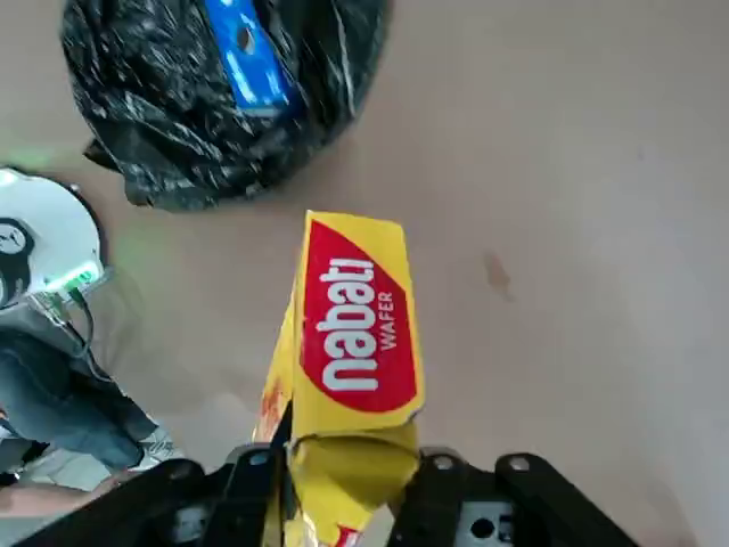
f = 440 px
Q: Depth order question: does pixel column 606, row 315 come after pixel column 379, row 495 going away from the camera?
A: Yes.
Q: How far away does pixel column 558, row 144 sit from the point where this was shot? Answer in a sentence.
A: The camera sees pixel column 558, row 144 at a depth of 17.8 inches.
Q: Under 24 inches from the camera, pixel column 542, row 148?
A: Yes.
